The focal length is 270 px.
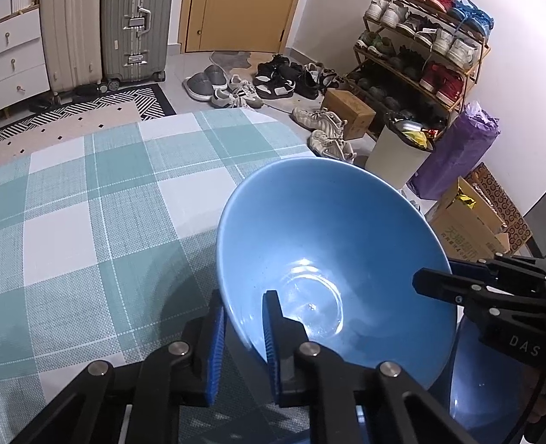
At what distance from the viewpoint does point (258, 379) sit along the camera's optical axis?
7.83 inches

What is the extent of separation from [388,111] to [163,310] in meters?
1.767

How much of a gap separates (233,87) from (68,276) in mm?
1747

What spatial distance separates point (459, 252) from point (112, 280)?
1497mm

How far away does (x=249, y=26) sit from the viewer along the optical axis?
2093 mm

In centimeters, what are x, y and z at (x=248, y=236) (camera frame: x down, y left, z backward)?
(1.0, 1.6, -18.1)

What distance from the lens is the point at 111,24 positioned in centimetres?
101.0

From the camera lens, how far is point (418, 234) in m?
0.218

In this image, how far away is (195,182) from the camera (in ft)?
1.023

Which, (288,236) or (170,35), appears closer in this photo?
(288,236)

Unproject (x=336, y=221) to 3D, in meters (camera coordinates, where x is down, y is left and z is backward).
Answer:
(-0.001, -0.057, -0.235)

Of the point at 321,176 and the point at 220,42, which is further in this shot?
the point at 220,42

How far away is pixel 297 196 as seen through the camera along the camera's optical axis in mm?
216

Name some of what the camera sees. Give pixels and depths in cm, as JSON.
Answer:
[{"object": "checked tablecloth", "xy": [49, 217], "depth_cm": 22.1}, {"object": "light blue bowl", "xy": [330, 269], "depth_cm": 23.4}]

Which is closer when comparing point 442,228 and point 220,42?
point 442,228

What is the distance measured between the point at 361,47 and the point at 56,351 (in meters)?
2.134

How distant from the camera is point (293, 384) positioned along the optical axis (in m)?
0.067

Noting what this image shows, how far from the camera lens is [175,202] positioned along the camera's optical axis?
28.6 centimetres
